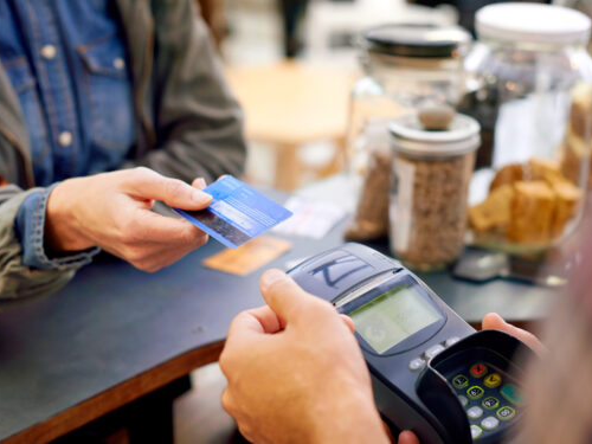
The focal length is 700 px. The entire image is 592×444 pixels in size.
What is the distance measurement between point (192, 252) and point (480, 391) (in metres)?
0.64

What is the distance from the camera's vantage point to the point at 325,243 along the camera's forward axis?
123cm

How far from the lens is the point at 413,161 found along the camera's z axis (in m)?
1.08

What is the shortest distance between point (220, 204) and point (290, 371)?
1.00 feet

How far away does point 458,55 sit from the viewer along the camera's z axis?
1.24m

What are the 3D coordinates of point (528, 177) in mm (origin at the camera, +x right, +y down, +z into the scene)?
(413, -80, 1243)

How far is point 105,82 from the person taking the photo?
133 cm

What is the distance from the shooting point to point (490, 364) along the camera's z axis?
0.67m

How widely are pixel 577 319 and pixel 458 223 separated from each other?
80cm

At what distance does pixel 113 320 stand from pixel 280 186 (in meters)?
1.81

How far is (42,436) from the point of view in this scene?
0.80m

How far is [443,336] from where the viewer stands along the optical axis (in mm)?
710

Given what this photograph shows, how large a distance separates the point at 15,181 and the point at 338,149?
1.80m

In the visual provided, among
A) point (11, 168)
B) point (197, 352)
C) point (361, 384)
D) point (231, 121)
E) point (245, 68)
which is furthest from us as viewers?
point (245, 68)

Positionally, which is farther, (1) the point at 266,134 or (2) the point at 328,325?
(1) the point at 266,134

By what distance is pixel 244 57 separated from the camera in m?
5.68

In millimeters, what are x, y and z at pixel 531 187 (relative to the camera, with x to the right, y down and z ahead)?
(401, -59, 1196)

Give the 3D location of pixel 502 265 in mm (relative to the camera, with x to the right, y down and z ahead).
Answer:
(342, 73, 1160)

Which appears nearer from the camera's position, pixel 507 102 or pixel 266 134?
pixel 507 102

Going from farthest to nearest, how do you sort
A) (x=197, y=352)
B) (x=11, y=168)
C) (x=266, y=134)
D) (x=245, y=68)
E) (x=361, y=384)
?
(x=245, y=68)
(x=266, y=134)
(x=11, y=168)
(x=197, y=352)
(x=361, y=384)

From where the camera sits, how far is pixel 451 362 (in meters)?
0.67

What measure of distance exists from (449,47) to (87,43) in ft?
2.19

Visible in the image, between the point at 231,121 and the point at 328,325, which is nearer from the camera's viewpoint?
the point at 328,325
